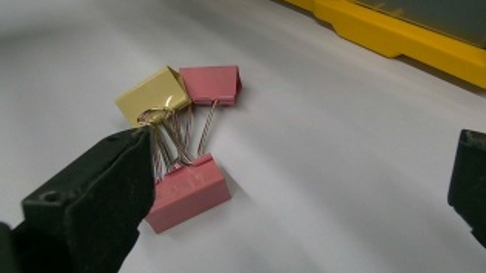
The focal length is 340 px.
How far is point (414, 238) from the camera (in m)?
0.152
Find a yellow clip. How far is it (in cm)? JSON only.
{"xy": [158, 93], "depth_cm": 21.2}
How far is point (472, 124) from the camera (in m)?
0.195
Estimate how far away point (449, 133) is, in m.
0.191
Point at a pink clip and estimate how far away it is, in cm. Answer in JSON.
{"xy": [212, 82], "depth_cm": 22.4}
